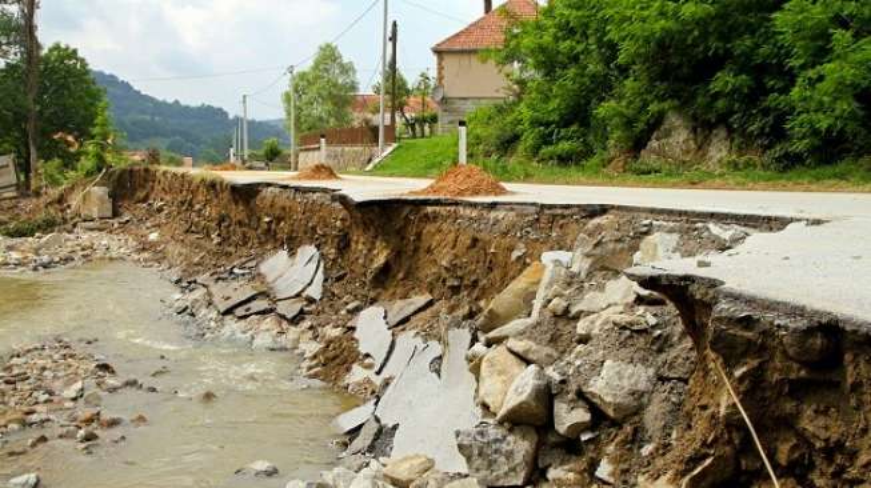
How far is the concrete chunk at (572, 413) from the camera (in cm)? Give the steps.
Edges: (572, 394), (572, 438)
Physical size ~ 26.2 cm
Size in pixels = 438 - 394 = 44 px
Focal length ~ 720 px
Depth = focal length * physical size / size in pixels = 720 * 26.2 / 44 = 428.7 cm
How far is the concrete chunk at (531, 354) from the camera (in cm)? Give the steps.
Edges: (505, 342), (555, 360)
Physical size ~ 36.7 cm
Size in pixels = sqrt((555 - 505)**2 + (360 - 342)**2) = 53 px
Depth = focal length * physical size / size in pixels = 720 * 36.7 / 53 = 498.6 cm
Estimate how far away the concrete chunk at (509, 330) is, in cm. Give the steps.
Edges: (485, 342), (535, 319)
Physical size ~ 42.9 cm
Size in pixels = sqrt((535 - 485)**2 + (342 - 319)**2) = 55 px
Depth = focal length * physical size / size in pixels = 720 * 42.9 / 55 = 561.6 cm
